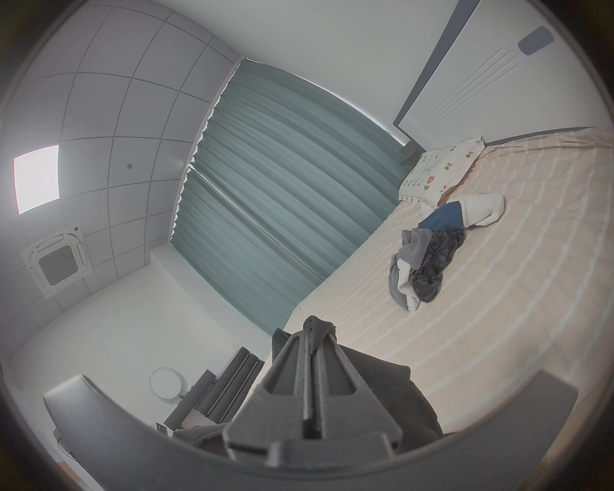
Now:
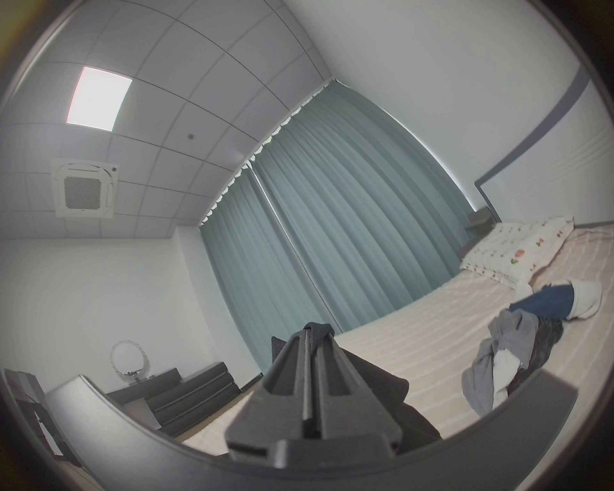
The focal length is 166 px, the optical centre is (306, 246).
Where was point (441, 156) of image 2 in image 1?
[360, 105]
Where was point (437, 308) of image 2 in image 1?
[381, 238]
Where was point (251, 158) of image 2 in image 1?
[192, 160]
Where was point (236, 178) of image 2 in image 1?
[185, 184]
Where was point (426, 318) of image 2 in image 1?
[374, 248]
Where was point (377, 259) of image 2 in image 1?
[331, 212]
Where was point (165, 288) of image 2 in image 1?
[166, 309]
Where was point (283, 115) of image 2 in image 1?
[206, 110]
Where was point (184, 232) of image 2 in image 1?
[160, 252]
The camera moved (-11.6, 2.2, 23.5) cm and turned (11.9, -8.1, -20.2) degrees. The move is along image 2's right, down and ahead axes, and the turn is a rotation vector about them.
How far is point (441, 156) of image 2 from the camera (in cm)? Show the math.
Match in image 1: (360, 105)
Lens distortion: too large to triangulate
Depth by eye ≈ 106.6 cm
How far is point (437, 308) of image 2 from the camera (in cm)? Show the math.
Match in image 1: (381, 238)
Lens distortion: too large to triangulate
Depth by eye ≈ 73.8 cm
